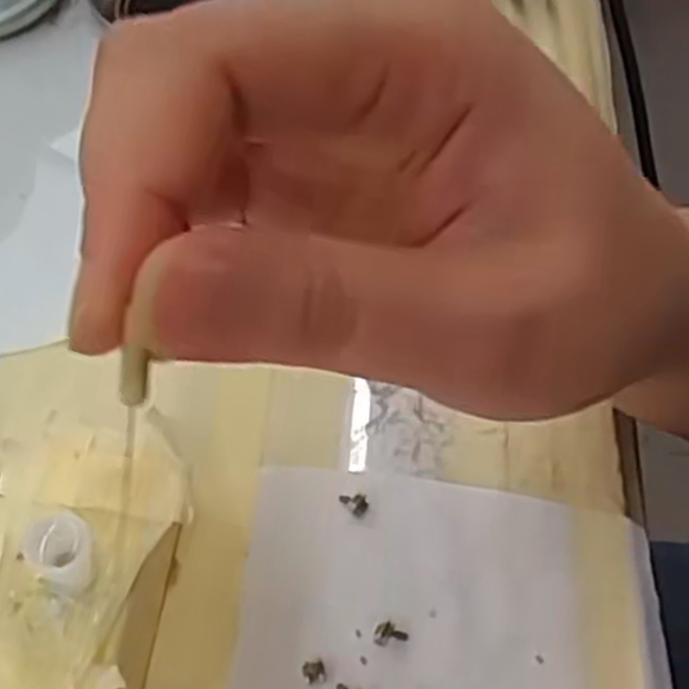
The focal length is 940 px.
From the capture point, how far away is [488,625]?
0.787 feet

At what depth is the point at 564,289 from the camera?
148mm

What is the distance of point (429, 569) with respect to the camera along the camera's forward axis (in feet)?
0.810

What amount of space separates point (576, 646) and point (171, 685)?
101 mm

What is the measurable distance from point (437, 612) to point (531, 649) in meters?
0.025

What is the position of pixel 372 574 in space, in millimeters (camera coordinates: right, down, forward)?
(7, 60, 246)

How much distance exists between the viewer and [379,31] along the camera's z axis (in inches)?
5.33

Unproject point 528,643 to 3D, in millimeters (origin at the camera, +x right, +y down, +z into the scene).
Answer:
(46, 75, 237)

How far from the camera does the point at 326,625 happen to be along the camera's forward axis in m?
0.241

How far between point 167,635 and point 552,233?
0.495 feet

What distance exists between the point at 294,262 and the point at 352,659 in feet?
0.455

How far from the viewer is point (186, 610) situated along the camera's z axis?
0.795 feet

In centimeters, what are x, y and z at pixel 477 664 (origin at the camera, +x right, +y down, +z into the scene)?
(3.3, 8.0, 23.4)

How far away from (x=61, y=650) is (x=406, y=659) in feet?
0.279

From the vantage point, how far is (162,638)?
0.238 meters

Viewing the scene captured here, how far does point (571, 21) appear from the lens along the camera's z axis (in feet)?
1.263

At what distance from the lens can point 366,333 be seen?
13.7 cm
